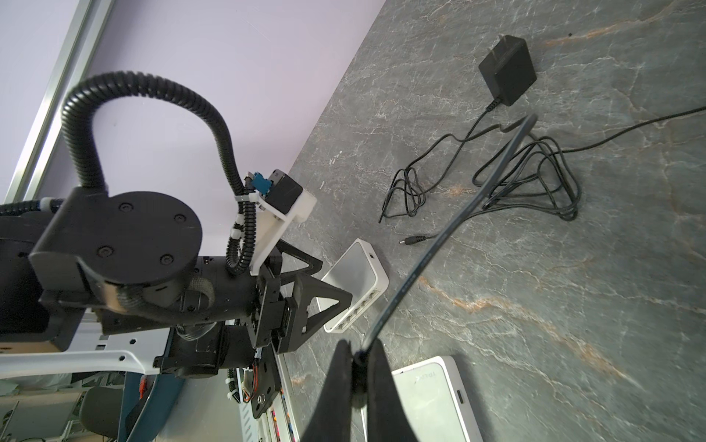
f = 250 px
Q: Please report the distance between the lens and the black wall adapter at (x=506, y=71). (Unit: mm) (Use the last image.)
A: 235 mm
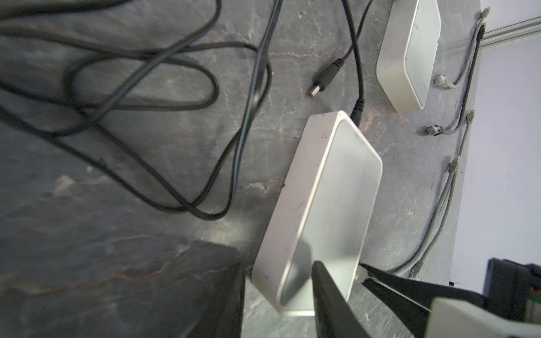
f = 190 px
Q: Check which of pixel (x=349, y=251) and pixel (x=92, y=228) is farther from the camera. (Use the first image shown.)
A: Pixel (x=349, y=251)
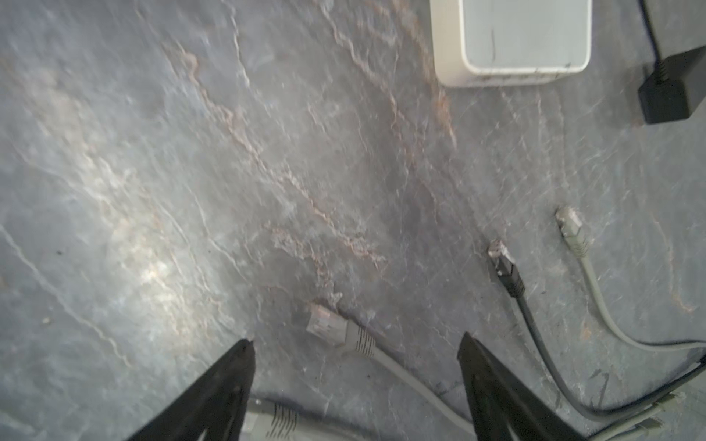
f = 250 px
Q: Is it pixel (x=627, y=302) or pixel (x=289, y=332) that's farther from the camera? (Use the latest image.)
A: Pixel (x=627, y=302)
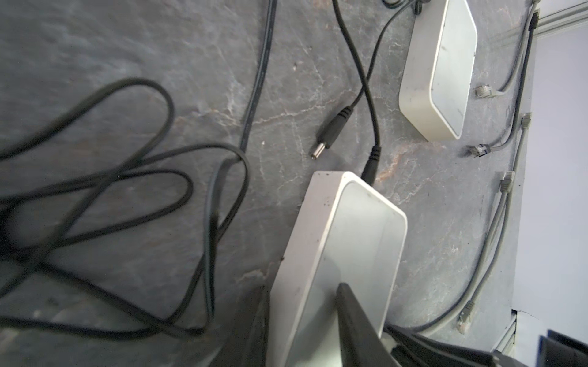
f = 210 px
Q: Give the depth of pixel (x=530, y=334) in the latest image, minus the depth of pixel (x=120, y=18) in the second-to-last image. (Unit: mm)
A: 437 mm
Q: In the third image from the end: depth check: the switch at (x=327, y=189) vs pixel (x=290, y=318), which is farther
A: Pixel (x=290, y=318)
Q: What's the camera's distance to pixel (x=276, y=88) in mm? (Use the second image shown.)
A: 104 mm
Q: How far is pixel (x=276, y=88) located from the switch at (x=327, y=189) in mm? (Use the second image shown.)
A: 59 mm
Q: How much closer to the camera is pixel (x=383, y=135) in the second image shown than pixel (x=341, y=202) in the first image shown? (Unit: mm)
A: 230 mm
